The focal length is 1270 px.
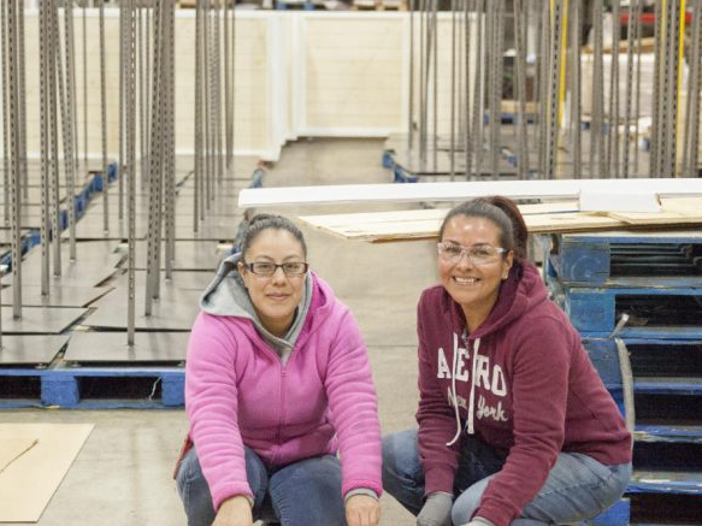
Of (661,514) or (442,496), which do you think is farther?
(661,514)

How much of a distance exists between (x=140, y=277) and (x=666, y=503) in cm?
365

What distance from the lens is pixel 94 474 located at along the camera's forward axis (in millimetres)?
4711

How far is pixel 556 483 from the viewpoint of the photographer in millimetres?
3236

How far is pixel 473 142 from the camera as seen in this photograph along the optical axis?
12.2 metres

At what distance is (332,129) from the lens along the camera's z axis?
16976mm

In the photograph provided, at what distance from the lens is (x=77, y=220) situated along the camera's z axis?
890 cm

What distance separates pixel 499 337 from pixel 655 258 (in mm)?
1323

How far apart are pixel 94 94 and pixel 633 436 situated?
969 centimetres

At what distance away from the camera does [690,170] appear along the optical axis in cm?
740

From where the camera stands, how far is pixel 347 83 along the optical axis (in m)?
16.8

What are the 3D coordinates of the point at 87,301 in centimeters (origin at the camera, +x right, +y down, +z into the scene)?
(-132, 19, 637)

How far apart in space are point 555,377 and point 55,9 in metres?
4.93

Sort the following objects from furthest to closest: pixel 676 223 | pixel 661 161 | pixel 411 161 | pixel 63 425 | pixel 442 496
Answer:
pixel 411 161, pixel 661 161, pixel 63 425, pixel 676 223, pixel 442 496

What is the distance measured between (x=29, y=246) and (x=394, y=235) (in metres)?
4.66

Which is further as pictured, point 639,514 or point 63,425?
point 63,425

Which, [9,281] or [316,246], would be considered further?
[316,246]

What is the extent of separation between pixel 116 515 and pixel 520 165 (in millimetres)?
5974

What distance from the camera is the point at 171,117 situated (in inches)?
257

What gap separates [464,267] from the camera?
10.3 ft

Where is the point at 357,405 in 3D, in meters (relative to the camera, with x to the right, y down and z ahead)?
(0.02, 0.37, 3.30)

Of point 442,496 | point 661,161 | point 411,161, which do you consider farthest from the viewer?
point 411,161

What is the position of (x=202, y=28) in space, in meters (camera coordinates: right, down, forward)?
(-1.10, -1.75, 9.52)
